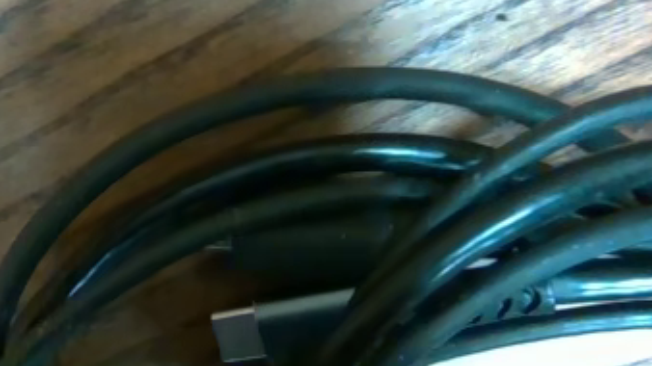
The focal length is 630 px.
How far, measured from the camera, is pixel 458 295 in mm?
79

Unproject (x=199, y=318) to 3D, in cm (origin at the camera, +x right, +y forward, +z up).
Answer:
(-1.9, 9.0, -2.0)

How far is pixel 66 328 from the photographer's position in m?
0.080

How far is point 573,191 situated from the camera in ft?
0.265

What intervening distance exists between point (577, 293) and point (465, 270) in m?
0.018

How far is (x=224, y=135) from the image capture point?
8.4 cm

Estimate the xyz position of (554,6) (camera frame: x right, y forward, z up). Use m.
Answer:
(0.029, 0.086, 0.023)

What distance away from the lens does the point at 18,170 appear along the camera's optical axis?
81 mm

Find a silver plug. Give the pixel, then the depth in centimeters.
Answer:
(261, 328), 8.6 centimeters

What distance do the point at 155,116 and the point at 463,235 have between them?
0.042 metres

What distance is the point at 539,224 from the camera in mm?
81

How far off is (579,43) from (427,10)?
2.1 centimetres

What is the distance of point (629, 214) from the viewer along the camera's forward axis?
8.3 centimetres

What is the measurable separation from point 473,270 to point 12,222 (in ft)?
0.203

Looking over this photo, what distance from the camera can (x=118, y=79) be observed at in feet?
0.262
